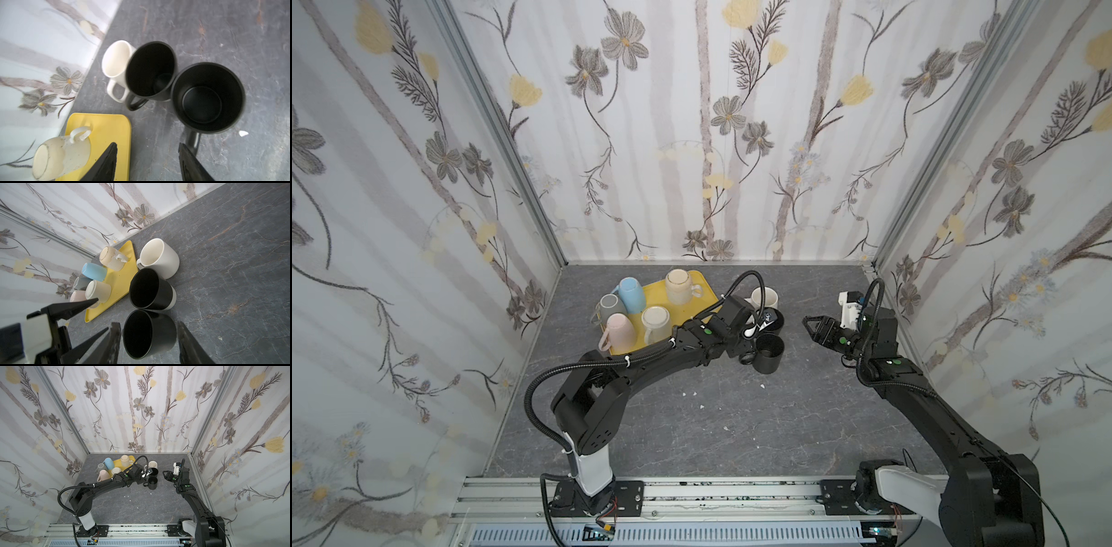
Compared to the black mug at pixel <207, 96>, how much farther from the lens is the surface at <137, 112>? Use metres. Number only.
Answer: 0.065
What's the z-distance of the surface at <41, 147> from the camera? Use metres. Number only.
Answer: 0.243
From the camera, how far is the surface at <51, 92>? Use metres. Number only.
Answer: 0.367
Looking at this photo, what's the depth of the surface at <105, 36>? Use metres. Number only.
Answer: 0.400
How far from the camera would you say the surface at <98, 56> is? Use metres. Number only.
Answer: 0.390
